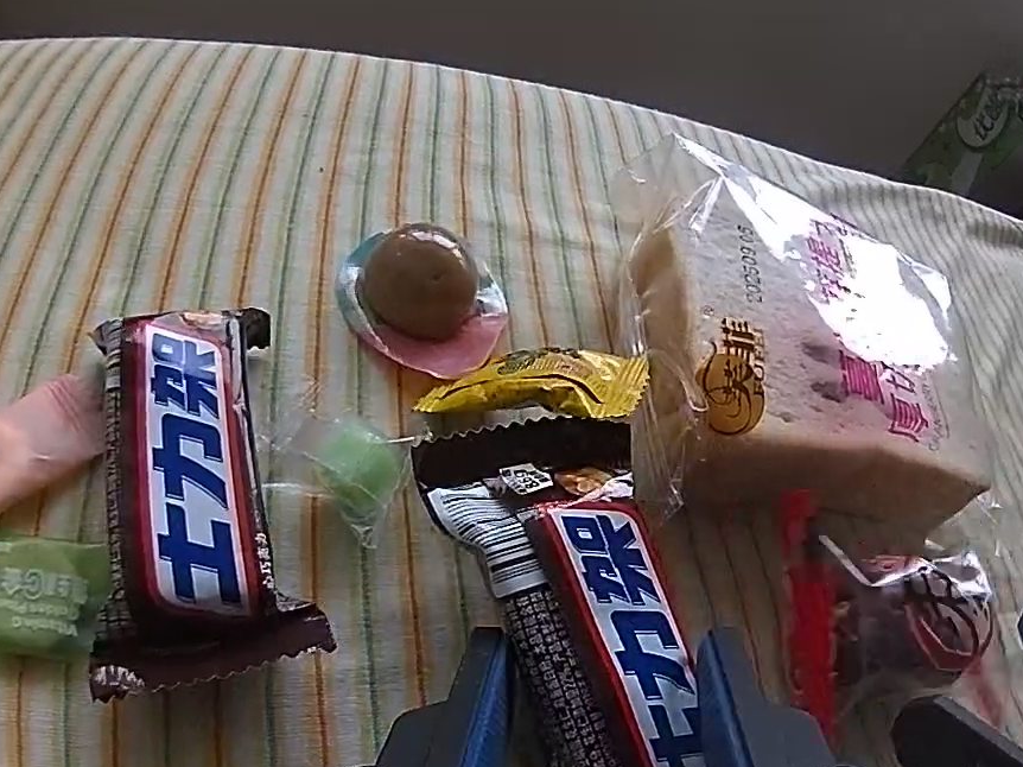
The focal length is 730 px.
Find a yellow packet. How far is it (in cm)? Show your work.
Location: (596, 386)
Edge pixels: (453, 379), (644, 386)
Apparent span = sqrt((644 - 453)^2 + (386 - 379)^2) = 191 px
Physical span ≈ 3.9 cm
Depth = focal length * physical span / apparent span = 730 * 3.9 / 191 = 14.9 cm
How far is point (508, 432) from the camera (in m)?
0.130
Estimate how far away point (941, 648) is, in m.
0.139
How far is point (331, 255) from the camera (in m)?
0.164
